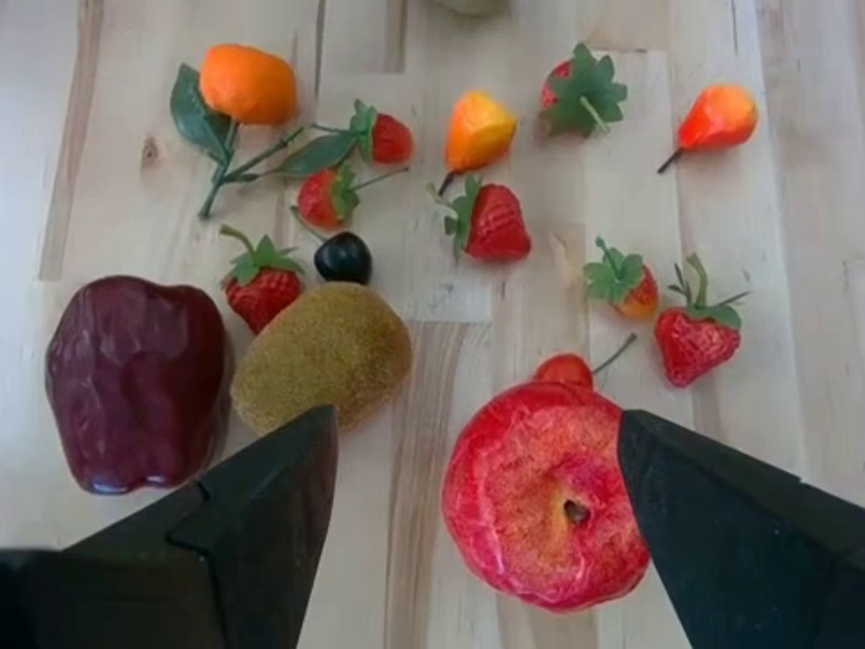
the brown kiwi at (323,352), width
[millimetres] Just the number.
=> 68
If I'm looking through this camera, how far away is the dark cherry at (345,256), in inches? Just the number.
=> 10.0
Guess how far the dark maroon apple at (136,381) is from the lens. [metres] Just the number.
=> 0.208
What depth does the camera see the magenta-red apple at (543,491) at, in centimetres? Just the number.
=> 18.4
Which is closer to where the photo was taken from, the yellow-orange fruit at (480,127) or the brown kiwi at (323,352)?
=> brown kiwi
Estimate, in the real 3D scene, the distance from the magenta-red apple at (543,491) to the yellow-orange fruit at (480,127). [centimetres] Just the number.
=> 15.8
